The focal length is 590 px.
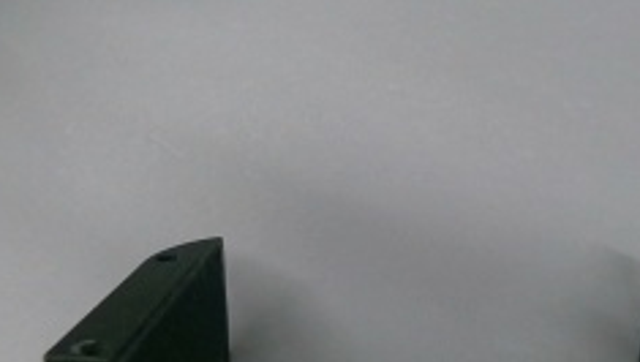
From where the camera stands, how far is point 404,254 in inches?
4.40

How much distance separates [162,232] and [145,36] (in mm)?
57

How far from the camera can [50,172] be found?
0.13 meters

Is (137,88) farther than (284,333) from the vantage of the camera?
Yes

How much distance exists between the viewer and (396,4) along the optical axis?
153mm

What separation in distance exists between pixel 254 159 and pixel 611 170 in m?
0.07

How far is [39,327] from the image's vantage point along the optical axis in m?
0.11

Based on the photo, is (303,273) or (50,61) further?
(50,61)

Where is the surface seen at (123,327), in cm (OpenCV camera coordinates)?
(-2.1, 1.6, 6.6)

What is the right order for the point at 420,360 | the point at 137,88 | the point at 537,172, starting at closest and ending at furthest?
the point at 420,360 < the point at 537,172 < the point at 137,88

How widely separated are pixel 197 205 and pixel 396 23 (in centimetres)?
6.7

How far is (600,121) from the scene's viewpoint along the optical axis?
12.7cm

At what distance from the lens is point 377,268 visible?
111 mm

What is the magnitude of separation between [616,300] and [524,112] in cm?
4.7

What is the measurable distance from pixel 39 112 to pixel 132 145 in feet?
0.08

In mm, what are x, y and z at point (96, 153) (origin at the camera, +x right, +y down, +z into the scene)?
(-47, -5, 132)

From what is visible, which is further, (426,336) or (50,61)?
(50,61)

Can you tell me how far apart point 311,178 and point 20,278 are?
0.06m

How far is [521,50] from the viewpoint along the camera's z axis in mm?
141

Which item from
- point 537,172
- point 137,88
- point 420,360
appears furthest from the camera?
point 137,88

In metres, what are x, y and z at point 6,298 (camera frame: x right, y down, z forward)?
(-0.057, 0.022, 0.113)

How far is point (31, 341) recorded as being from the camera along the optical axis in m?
0.11

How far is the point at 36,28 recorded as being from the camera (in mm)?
155
